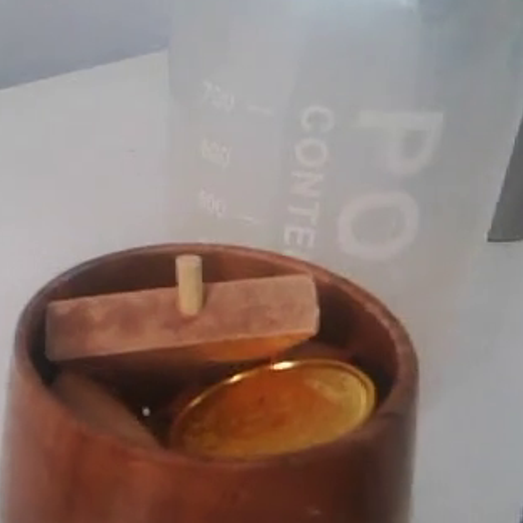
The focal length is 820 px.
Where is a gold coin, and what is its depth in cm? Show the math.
Location: (288, 405)
Endpoints: (172, 425), (375, 392)
Apparent span = √((375 − 172)² + (425 − 392)²) = 206 px
Physical span ≈ 3.6 cm
Distance = focal length × physical span ÷ apparent span = 820 × 3.6 ÷ 206 = 14.3 cm
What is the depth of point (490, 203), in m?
0.23
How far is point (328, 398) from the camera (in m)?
0.14
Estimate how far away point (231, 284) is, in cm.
15.0
